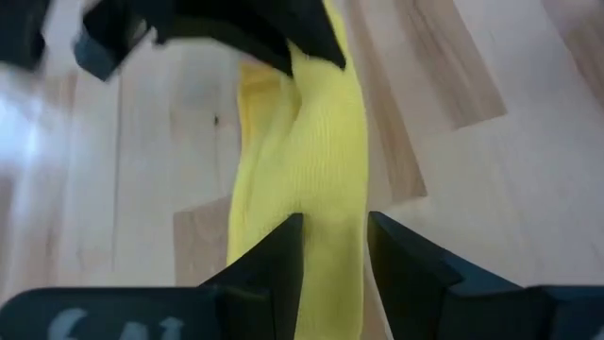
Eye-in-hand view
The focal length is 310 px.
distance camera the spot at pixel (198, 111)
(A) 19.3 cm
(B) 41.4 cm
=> (A) 19.3 cm
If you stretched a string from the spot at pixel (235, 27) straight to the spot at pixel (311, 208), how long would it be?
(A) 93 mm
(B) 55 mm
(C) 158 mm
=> (A) 93 mm
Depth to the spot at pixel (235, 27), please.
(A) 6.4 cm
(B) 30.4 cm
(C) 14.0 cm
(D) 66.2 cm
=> (C) 14.0 cm
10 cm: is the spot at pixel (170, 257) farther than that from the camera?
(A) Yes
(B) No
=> (A) Yes
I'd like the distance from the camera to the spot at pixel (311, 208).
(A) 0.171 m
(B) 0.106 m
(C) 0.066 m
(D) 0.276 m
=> (B) 0.106 m
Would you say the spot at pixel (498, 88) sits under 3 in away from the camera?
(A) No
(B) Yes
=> (A) No
